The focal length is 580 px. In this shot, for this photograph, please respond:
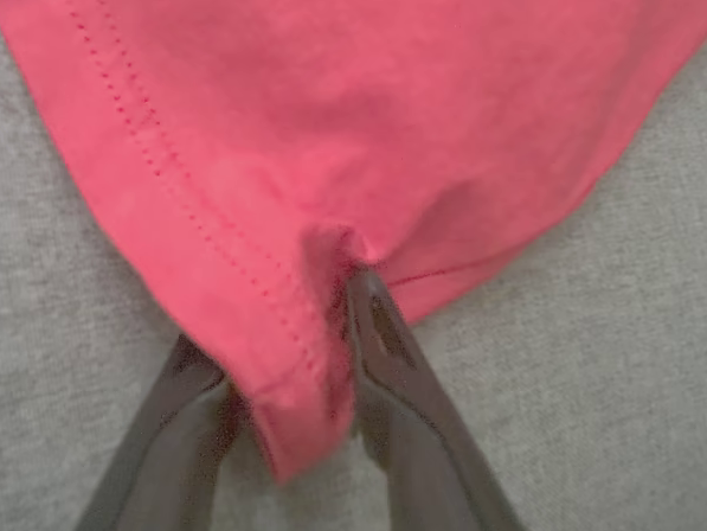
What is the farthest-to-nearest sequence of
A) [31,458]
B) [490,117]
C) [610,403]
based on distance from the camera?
[610,403]
[490,117]
[31,458]

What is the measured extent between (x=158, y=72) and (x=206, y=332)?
1.82 inches

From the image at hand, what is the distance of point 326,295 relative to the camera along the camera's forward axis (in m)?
0.096

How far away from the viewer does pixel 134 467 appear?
0.066 m

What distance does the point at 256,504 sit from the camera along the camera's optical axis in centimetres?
9.8

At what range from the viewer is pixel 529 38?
0.114m

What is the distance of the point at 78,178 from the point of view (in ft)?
0.291

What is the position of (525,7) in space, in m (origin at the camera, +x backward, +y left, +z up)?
(-0.113, -0.033, 0.050)

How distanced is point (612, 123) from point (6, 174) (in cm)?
12.7

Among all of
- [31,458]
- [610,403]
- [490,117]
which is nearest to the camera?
[31,458]

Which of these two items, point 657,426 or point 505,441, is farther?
point 657,426

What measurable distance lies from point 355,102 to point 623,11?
6.6 centimetres

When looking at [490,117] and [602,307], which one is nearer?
[490,117]

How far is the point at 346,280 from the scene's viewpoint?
0.321 feet

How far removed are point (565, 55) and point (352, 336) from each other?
0.075 m

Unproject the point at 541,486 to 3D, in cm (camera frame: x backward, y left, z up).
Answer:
(-12.8, -3.9, -4.6)

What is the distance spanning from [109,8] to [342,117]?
0.144 feet

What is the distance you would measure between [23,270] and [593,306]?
0.396ft

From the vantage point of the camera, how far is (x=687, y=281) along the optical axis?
15.9 cm

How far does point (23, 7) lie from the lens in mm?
89

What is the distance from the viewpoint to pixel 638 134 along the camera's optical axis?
0.159 m

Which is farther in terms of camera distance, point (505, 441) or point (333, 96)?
point (505, 441)

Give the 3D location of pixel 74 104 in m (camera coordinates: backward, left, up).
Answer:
(-0.090, 0.046, 0.026)
